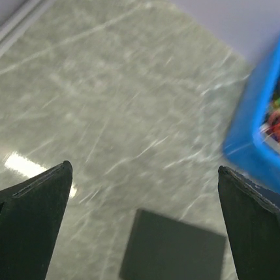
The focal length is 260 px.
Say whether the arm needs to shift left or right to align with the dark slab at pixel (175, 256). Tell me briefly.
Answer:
The dark slab at pixel (175, 256)? right.
